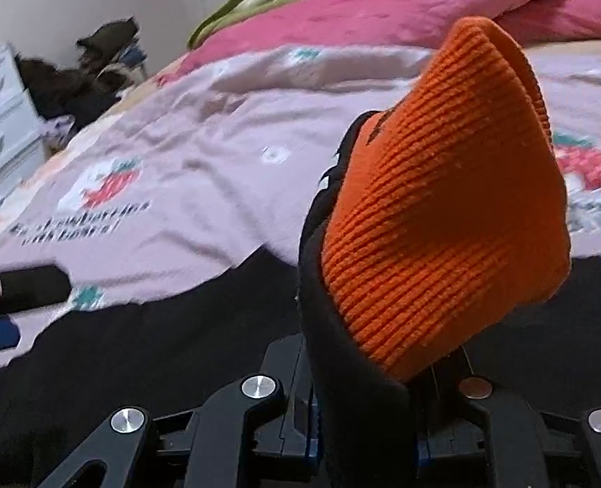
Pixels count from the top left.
1. I'd like the distance from the camera to pixel (x=428, y=189).
[A] 10 centimeters
[B] 6 centimeters
B
2. Of the two, pixel (x=272, y=240) and pixel (x=381, y=248), which is closest to the camera?
[A] pixel (x=381, y=248)
[B] pixel (x=272, y=240)
A
3. Give me the difference in range between pixel (x=224, y=0) and pixel (x=587, y=261), the first being farther.
[A] 122 centimeters
[B] 265 centimeters
[C] 573 centimeters
[D] 1243 centimeters
B
4. Assess if pixel (x=154, y=300) is at a larger distance from the camera than pixel (x=537, y=11).
[A] Yes
[B] No
B
5. Can you measure pixel (x=154, y=300) to pixel (x=381, y=248)?
[A] 65 centimeters
[B] 31 centimeters
B
